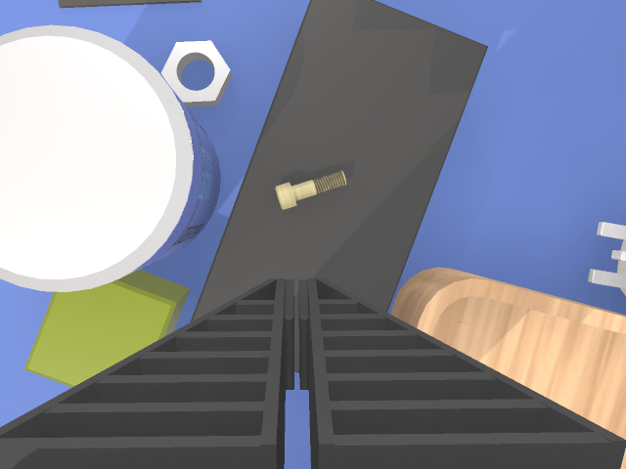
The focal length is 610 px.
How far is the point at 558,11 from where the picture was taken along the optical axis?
284 mm

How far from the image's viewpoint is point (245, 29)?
27.3 cm

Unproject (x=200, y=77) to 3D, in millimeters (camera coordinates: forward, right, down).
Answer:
(273, -51, -71)

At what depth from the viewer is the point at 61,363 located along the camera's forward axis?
0.229 meters

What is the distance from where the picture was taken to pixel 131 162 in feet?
0.540

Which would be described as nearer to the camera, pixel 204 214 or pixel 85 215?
pixel 85 215

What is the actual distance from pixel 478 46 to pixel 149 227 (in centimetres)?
14.7

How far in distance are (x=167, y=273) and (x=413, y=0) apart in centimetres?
16.8

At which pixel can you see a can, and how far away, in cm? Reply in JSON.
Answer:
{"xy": [65, 160], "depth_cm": 16.3}

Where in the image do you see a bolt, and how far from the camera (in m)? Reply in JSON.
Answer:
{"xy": [307, 189], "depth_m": 0.225}

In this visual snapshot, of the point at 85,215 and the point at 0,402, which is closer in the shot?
the point at 85,215

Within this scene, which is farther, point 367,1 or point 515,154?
point 515,154

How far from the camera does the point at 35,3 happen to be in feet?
0.872

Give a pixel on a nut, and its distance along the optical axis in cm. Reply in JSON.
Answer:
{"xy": [191, 55], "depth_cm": 26.2}

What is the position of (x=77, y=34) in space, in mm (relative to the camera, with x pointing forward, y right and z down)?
(164, -64, -54)

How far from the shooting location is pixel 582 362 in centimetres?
28.9

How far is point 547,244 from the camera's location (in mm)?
288

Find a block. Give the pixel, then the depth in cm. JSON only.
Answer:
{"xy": [104, 325], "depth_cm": 23.0}

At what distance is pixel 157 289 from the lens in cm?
24.4

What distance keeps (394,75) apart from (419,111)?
0.66 inches

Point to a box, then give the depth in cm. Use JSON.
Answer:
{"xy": [358, 122], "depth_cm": 23.3}

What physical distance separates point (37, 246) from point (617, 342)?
25.8 centimetres
